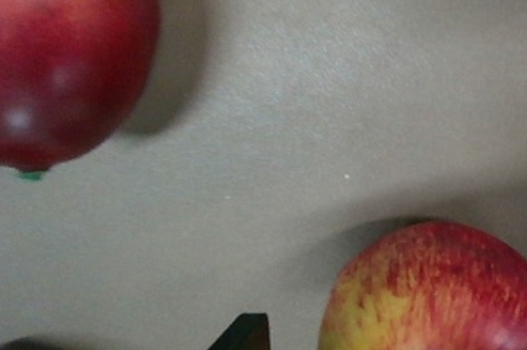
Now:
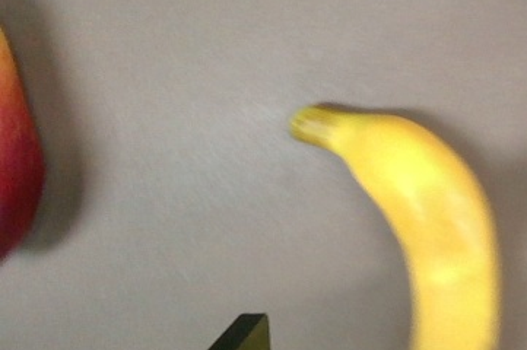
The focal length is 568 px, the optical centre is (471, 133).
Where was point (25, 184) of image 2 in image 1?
[143, 26]
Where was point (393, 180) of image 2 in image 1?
out of view
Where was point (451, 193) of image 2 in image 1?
out of view
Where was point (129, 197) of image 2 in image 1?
[273, 64]
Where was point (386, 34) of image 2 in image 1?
out of view
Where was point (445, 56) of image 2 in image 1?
out of view
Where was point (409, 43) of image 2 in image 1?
out of view
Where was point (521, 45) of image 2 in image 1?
out of view
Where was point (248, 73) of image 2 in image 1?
out of view
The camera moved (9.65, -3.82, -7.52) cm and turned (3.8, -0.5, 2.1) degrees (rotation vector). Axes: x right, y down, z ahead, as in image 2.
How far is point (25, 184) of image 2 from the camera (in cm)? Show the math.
In image 1: (143, 26)
Lens distortion: too large to triangulate
Estimated depth ≈ 23.9 cm
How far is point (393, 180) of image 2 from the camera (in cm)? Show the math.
In image 1: out of view, so can't triangulate
Estimated depth ≈ 22.4 cm
